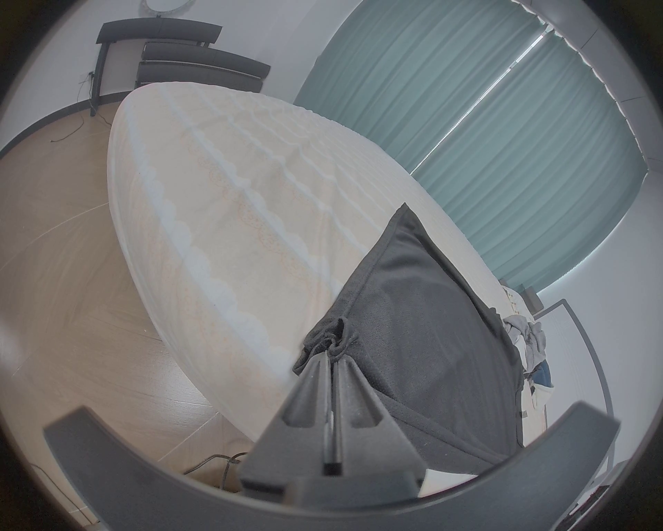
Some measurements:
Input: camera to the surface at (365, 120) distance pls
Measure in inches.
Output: 56.3in
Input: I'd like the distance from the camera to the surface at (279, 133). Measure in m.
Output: 0.283m
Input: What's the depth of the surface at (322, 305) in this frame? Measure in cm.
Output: 13.4cm
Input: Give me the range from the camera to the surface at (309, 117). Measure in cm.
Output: 51.0cm
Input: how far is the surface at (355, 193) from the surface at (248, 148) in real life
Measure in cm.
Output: 18.1cm
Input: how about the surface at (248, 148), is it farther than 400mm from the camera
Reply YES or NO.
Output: NO
